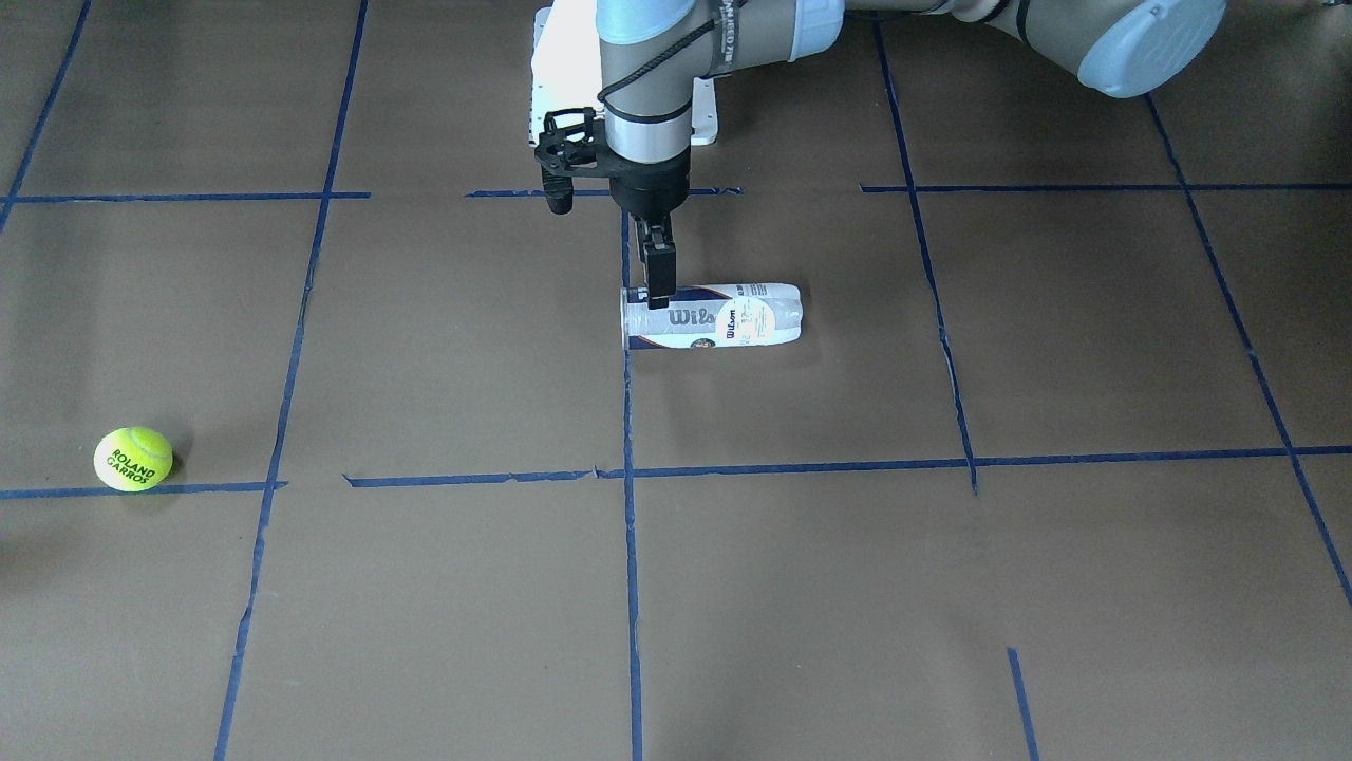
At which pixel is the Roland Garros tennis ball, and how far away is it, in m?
(135, 459), 0.758 m
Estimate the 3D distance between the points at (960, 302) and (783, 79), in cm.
43.3
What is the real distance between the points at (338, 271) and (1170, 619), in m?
1.052
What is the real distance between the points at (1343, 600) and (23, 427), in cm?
148.5
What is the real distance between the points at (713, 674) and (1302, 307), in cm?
91.6
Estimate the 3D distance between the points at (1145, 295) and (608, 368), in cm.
71.5
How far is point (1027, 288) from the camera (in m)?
0.963
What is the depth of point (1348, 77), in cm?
115.0
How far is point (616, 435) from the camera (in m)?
0.849
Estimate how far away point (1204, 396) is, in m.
0.907
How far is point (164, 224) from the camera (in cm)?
94.1
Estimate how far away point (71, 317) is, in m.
0.880
